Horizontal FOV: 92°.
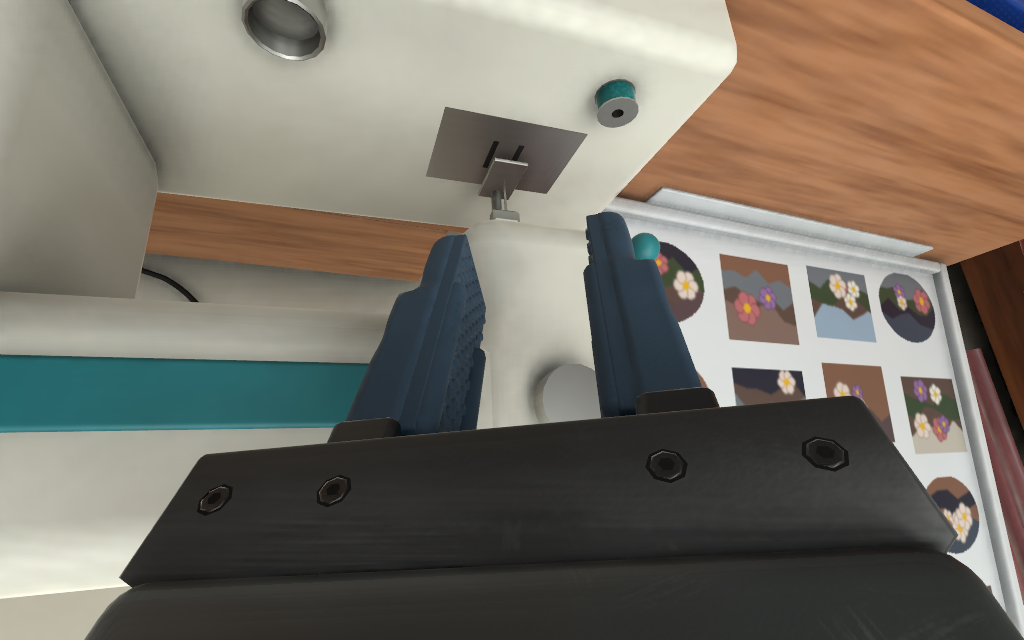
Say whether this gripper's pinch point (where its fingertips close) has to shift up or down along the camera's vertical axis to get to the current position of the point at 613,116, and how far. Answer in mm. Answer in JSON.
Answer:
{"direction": "up", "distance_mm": 85}

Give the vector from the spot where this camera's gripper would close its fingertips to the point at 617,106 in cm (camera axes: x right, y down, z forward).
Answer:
(4.5, -8.6, 8.7)

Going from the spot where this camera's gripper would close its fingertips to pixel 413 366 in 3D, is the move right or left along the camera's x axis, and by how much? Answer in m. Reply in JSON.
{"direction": "left", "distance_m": 0.026}

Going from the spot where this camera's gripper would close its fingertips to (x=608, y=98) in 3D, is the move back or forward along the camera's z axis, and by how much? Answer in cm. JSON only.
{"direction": "forward", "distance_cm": 8.5}

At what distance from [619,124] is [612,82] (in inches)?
0.82

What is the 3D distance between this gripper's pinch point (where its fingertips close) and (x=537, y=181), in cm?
17.7

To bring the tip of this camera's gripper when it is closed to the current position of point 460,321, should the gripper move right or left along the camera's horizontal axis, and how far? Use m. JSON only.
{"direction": "left", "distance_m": 0.018}

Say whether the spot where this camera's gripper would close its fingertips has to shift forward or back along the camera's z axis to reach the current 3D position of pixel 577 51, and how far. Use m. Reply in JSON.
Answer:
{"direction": "forward", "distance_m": 0.069}

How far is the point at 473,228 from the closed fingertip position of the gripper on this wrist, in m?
0.064

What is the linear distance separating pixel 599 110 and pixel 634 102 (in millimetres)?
17

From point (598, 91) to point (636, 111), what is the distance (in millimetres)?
21

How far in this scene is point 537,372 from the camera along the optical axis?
0.188m

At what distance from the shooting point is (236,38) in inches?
8.11

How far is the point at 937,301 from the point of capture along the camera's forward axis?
620 millimetres

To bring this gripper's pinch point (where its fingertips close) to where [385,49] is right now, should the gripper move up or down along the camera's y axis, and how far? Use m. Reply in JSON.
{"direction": "up", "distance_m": 0.101}

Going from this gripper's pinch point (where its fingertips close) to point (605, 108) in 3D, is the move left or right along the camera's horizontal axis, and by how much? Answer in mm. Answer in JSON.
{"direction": "right", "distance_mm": 39}

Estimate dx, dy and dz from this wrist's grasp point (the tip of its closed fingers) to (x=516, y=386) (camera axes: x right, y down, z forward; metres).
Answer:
(-0.005, 0.042, 0.031)

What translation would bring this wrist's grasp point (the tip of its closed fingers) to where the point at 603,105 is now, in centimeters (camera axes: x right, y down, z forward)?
(3.8, -8.6, 8.6)

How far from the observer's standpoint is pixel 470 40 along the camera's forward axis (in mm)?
213

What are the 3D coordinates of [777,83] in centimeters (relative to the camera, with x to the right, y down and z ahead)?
(17.6, -15.7, 32.7)
